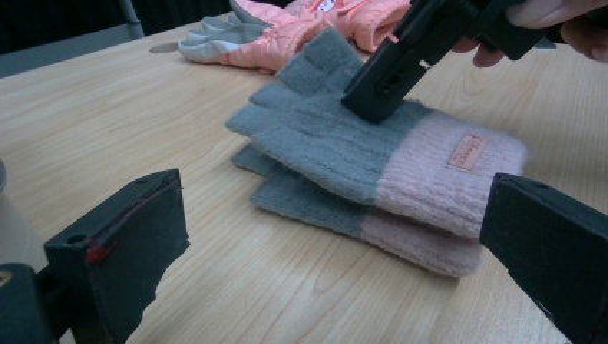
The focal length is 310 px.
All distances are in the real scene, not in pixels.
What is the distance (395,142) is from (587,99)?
227 millimetres

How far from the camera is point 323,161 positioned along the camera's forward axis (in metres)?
0.152

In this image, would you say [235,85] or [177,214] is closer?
[177,214]

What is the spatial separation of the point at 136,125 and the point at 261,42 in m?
0.147

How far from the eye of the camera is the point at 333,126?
0.169 metres

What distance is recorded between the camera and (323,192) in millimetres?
171

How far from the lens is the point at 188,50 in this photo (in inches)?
14.64

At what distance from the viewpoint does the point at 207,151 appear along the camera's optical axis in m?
0.230

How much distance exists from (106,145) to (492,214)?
0.859 ft

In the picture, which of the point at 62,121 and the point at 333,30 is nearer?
the point at 333,30

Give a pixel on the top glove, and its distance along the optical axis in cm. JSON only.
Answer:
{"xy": [337, 141], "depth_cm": 16.2}

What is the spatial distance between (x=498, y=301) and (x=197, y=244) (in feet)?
0.467

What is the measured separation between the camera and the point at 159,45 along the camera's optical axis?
1.484ft

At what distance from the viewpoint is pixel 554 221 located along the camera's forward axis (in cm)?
6.9

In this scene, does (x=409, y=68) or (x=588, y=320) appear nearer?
(x=588, y=320)

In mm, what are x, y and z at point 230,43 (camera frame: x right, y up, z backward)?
(-82, 142, -343)

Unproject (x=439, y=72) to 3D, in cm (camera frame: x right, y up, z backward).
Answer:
(14.2, 10.5, -32.5)

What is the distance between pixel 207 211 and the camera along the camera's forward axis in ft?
0.593
